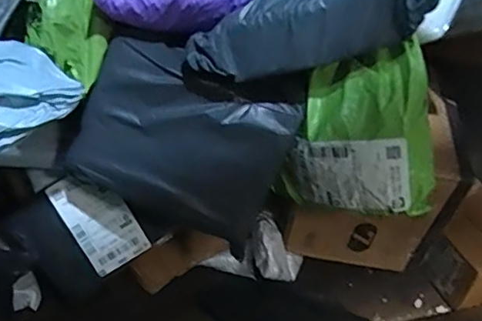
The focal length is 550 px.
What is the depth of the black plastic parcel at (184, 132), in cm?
57.3
